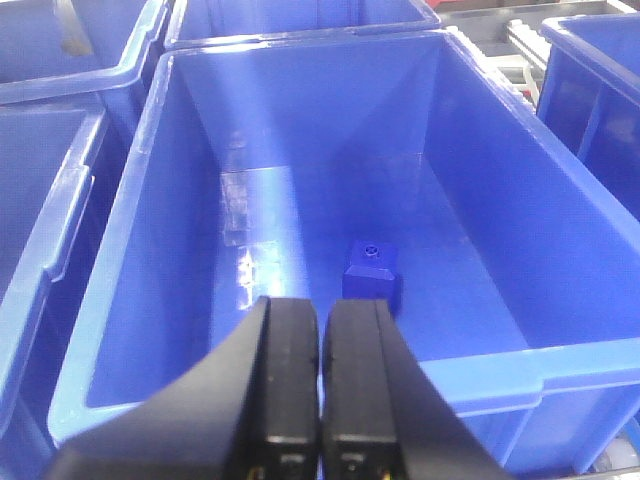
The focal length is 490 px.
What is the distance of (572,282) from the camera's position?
1.228ft

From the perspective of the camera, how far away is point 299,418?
8.1cm

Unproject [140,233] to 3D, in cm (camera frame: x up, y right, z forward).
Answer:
(-1.1, -12.3, 35.6)

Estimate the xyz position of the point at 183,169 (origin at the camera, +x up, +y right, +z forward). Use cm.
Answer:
(5.2, -13.6, 52.7)

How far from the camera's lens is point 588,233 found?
13.89 inches

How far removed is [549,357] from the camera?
0.827 ft

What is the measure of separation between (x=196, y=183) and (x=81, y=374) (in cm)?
35.5

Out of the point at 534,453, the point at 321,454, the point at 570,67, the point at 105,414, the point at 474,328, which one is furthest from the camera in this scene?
the point at 570,67

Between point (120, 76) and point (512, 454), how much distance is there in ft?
1.517

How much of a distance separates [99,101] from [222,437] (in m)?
0.498

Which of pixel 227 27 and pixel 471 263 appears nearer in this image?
pixel 471 263

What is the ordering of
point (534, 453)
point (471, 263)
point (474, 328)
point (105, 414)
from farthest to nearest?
point (471, 263) → point (474, 328) → point (534, 453) → point (105, 414)

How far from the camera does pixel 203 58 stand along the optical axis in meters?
0.587

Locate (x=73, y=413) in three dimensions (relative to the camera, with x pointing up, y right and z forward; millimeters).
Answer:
(-92, -112, 235)

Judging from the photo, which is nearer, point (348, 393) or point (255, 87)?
point (348, 393)

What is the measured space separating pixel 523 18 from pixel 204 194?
2.982 ft

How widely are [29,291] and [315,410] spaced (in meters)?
0.276

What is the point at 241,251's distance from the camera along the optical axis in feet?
1.832

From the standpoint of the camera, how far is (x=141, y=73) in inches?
20.38

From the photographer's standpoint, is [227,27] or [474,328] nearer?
[474,328]

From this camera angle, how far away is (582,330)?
1.205ft

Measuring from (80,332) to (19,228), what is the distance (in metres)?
0.344

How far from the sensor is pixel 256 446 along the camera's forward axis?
77mm
